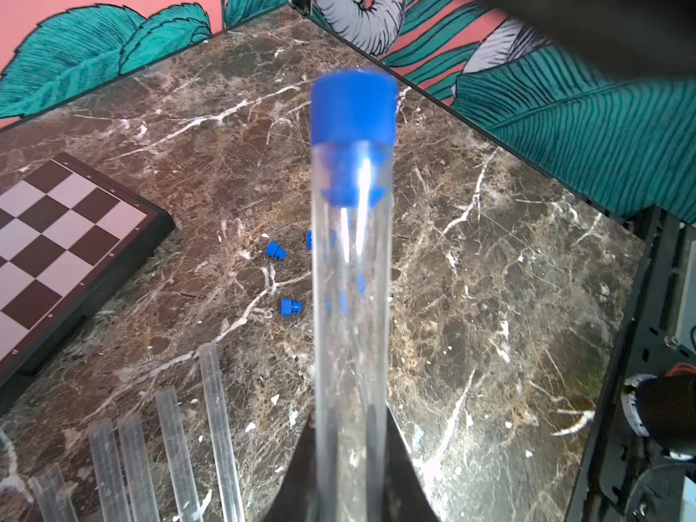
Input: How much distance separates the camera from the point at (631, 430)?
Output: 30.3cm.
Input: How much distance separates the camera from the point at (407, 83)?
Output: 50.7cm.
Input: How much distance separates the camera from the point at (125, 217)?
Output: 29.3cm.
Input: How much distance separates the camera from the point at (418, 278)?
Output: 34.7cm.
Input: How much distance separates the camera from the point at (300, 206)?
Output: 36.5cm.
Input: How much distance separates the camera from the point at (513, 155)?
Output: 46.2cm.
